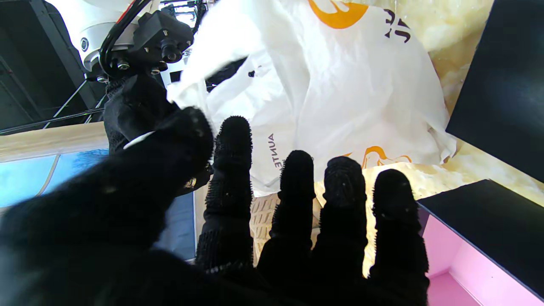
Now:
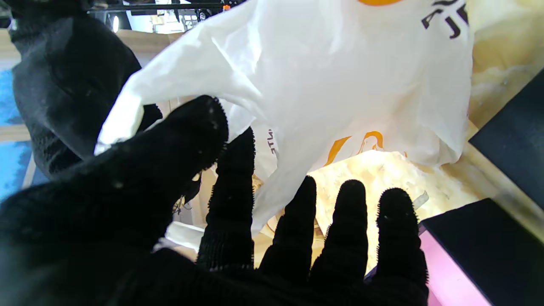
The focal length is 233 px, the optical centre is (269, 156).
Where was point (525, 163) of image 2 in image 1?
[490, 134]
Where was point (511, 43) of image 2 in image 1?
[455, 51]
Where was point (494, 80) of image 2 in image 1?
[453, 81]
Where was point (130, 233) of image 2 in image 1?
on the gripper
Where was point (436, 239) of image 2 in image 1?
[431, 213]
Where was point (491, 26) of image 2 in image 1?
[437, 44]
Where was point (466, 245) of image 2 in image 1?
[462, 215]
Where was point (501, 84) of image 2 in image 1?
[459, 82]
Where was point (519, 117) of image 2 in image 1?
[471, 99]
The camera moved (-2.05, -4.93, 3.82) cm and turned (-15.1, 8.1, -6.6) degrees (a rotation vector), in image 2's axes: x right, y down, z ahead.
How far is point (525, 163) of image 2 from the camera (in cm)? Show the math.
Match in image 1: (490, 134)
Lens distortion: too large to triangulate
Estimated depth ≈ 14.2 cm
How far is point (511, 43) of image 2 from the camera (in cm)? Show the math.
Match in image 1: (455, 51)
Lens distortion: too large to triangulate
Estimated depth ≈ 15.9 cm
